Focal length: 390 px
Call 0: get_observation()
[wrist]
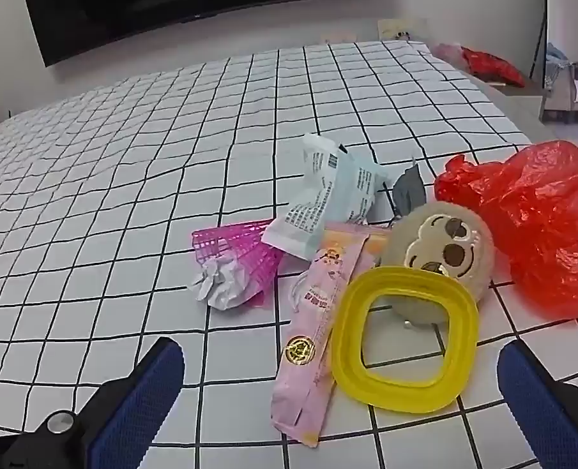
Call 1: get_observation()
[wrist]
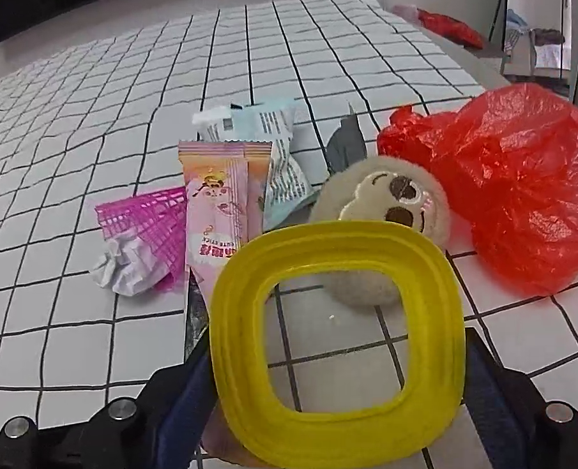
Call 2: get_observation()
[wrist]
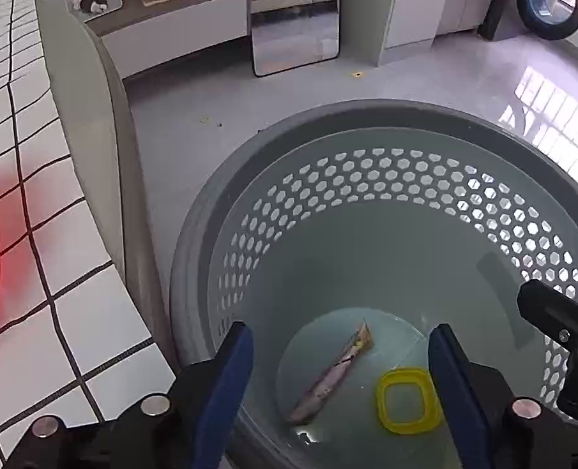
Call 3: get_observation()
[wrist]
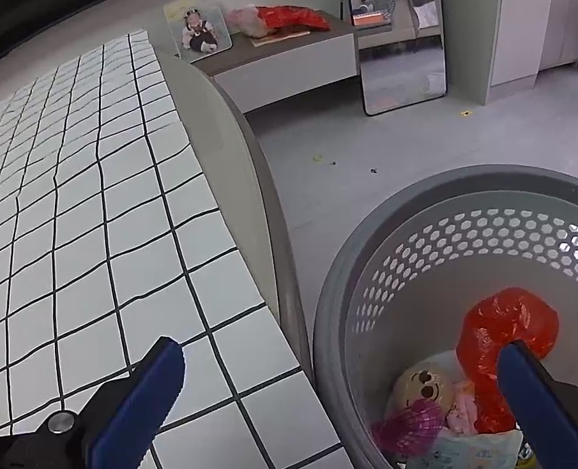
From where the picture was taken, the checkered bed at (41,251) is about 24.8cm away.
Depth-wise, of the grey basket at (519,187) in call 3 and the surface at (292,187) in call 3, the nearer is the grey basket at (519,187) in call 3.
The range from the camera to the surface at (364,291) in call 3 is 24.9cm.
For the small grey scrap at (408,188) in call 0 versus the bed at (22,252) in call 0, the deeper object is the bed.
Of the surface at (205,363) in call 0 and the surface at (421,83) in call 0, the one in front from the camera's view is the surface at (205,363) in call 0.
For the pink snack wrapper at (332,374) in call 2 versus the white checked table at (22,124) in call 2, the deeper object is the pink snack wrapper.
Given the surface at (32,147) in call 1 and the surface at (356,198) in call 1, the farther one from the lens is the surface at (32,147) in call 1.
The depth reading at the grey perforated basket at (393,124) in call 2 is 25.4cm.
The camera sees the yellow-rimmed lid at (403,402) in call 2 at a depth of 36.5cm.
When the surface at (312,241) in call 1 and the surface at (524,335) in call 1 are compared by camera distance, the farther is the surface at (524,335) in call 1.
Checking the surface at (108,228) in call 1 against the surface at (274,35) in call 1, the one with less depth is the surface at (108,228) in call 1.
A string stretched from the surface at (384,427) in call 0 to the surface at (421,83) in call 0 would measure 43.5cm.
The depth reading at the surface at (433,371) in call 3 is 37.7cm.
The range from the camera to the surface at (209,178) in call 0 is 37.1cm.
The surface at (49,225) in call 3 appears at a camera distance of 26.5cm.
